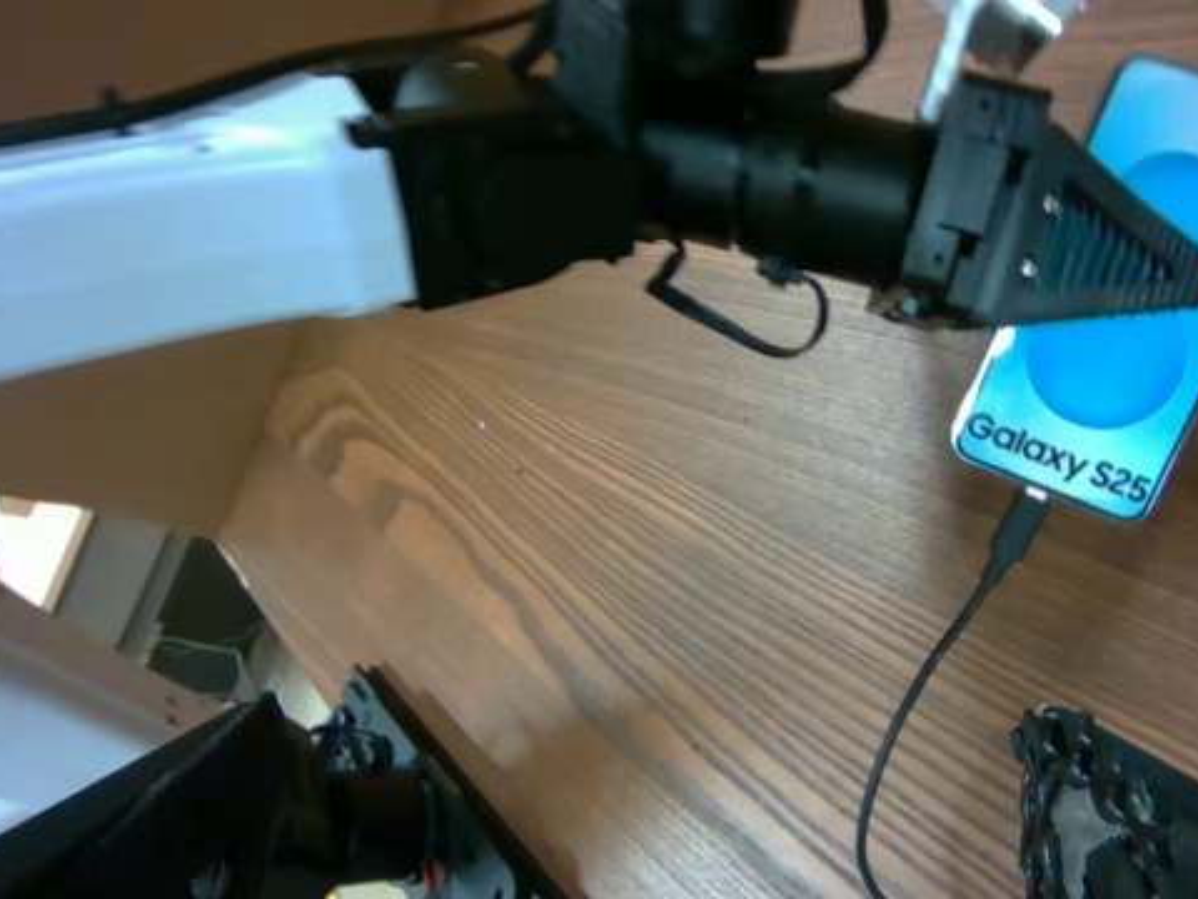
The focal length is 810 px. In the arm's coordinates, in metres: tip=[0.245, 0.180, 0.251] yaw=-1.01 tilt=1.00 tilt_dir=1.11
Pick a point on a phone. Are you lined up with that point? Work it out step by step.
Phone: at (1081, 400)
Where the gripper would land if lowered vertically: (1126, 756)
Gap right in the image ≈ 0.018 m (as if seen from straight overhead; perspective puts the point's pixel left of the landing spot)
Gap up in the image ≈ 0.113 m
Image right, in the arm's axes = (cos(yaw), sin(yaw)) = (cos(-1.01), sin(-1.01)) = (0.532, -0.847)
Image up, in the arm's axes = (-sin(yaw), cos(yaw)) = (0.847, 0.532)
Move = gap right × image right + gap up × image up = 0.018 × (0.532, -0.847) + 0.113 × (0.847, 0.532) = (0.105, 0.045) m
Target = tip + move = (0.245, 0.180) + (0.105, 0.045) = (0.350, 0.225) m
Distance to move = √(0.105² + 0.045²) = 0.114 m
Lined up (within 0.02 m)? 0.114 ≥ 0.02, so no
